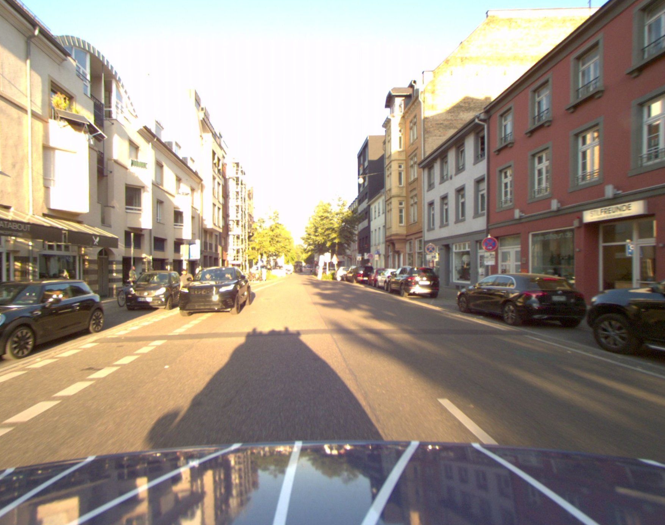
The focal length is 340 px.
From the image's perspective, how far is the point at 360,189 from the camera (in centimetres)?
5649

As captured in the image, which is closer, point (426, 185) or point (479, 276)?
point (479, 276)

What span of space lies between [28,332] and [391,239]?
30144mm

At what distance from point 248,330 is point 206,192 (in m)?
29.9

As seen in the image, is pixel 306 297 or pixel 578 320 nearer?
pixel 578 320

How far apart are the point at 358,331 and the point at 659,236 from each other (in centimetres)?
894

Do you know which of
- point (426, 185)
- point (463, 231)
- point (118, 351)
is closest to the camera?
point (118, 351)

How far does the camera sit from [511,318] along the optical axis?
998 cm

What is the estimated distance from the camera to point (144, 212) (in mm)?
19824

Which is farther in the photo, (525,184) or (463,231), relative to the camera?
(463,231)

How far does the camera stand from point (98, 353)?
674 cm

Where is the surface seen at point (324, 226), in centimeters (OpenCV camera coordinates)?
(-134, -451, 4357)

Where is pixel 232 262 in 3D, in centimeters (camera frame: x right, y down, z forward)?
(-1422, -1, 4687)

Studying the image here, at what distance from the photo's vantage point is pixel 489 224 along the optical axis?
62.3 ft

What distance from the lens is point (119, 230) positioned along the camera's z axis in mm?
17935

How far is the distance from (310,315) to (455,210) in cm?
1531

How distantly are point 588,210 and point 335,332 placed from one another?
33.8ft

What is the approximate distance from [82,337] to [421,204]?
2573 centimetres

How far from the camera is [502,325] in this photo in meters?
10.7

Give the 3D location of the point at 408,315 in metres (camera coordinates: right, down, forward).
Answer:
(2.51, 1.82, 12.12)

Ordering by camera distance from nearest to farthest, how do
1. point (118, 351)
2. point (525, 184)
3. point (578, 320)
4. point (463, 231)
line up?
point (118, 351) → point (578, 320) → point (525, 184) → point (463, 231)

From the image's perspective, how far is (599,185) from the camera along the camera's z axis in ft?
41.1

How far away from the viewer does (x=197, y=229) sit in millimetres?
33021
